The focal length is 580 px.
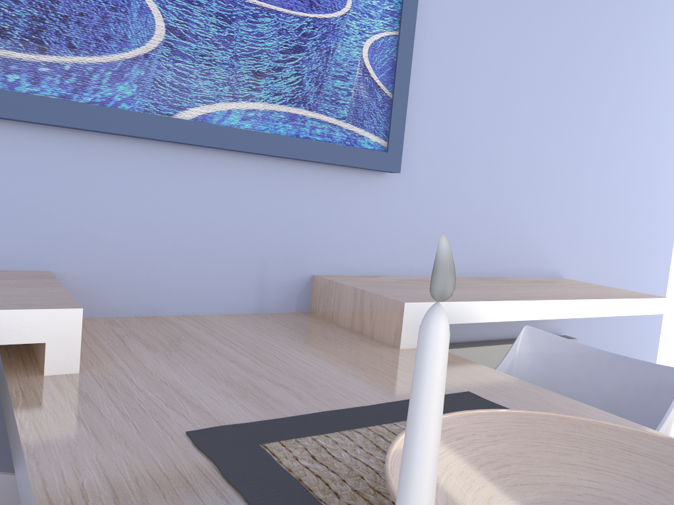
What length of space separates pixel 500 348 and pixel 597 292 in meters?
0.42

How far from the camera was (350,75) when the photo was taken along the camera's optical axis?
69.9 inches

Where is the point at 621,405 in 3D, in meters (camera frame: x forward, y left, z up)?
(1.40, -0.68, -0.37)

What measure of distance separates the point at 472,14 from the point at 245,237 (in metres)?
1.17

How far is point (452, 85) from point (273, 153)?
0.80 meters

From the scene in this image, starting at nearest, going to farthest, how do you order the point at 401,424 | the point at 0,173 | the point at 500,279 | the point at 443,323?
the point at 443,323 → the point at 401,424 → the point at 0,173 → the point at 500,279

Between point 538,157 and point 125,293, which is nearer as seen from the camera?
point 125,293

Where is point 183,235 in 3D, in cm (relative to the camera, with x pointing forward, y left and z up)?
(163, 43, 5)

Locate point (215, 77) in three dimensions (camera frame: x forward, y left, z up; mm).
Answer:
(1549, 322, 464)

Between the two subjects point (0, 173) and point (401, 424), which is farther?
point (0, 173)

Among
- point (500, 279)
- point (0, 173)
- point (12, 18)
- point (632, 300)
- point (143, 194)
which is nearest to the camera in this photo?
point (12, 18)

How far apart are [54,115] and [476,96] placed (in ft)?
4.74

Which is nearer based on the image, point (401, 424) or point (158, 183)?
point (401, 424)

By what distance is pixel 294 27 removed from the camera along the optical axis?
1.66 meters

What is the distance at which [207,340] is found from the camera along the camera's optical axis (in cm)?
141

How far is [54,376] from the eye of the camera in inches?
41.4

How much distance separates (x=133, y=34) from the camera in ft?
4.68

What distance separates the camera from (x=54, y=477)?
70cm

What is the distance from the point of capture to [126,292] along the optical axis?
1560 millimetres

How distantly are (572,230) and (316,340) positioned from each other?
1.56m

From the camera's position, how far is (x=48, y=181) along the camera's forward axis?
4.68 ft

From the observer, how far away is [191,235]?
1638mm

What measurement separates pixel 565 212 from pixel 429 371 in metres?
2.43
